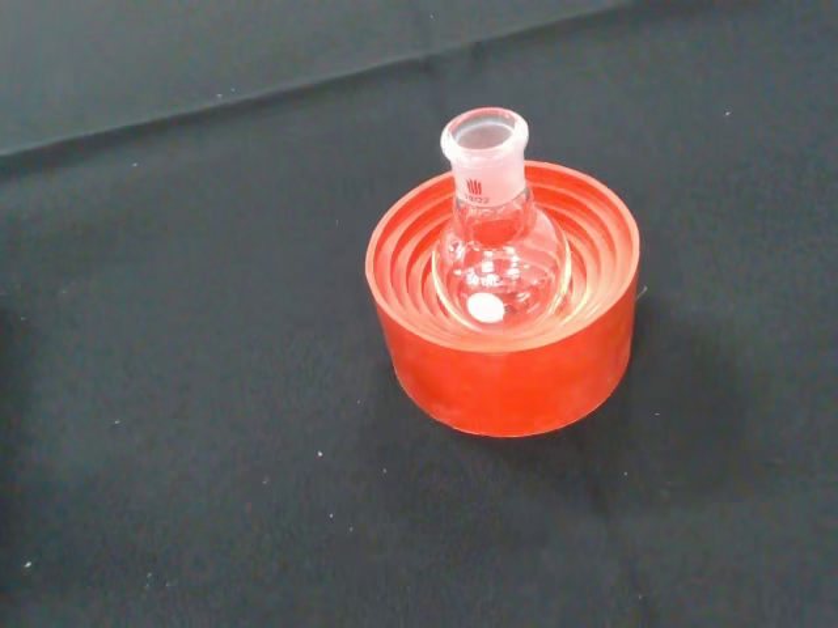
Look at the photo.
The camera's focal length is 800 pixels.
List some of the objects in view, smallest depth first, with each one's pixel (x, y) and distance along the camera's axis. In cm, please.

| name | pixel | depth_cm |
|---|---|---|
| red round flask stand | [547, 378] | 25.9 |
| clear glass flask | [500, 263] | 26.5 |

